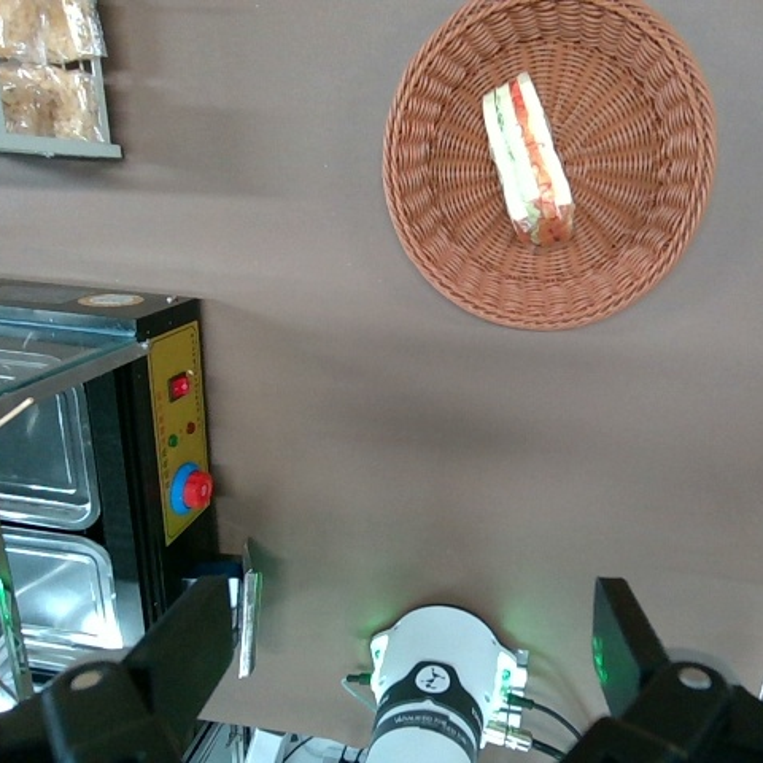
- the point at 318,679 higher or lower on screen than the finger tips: lower
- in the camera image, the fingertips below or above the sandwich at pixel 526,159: below
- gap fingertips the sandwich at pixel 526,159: 17 inches
